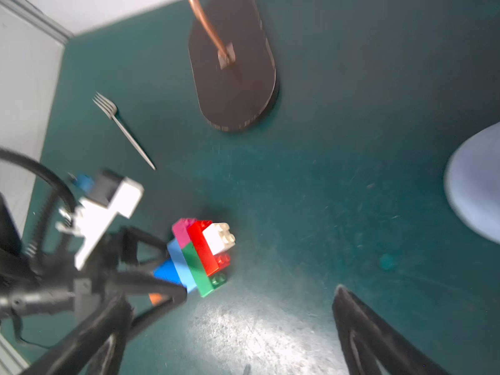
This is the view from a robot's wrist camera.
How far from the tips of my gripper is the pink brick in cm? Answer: 18.7 cm
